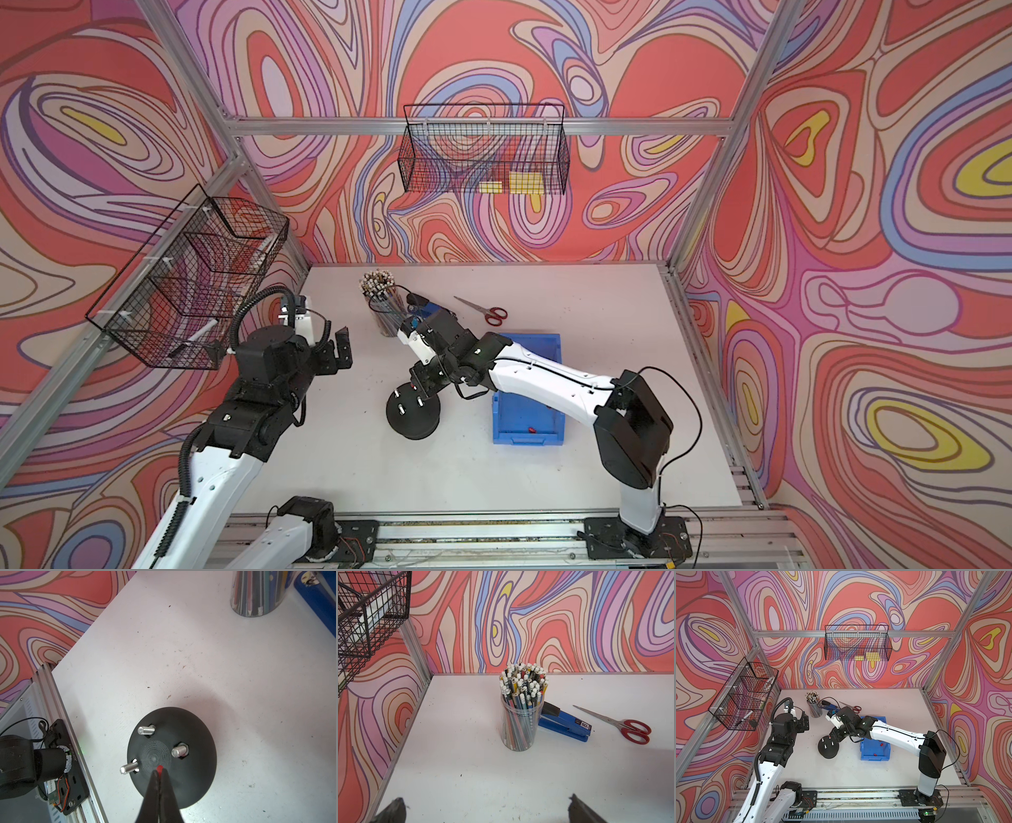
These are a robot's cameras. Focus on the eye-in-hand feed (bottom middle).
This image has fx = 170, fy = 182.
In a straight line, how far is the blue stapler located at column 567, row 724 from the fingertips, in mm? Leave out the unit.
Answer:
367
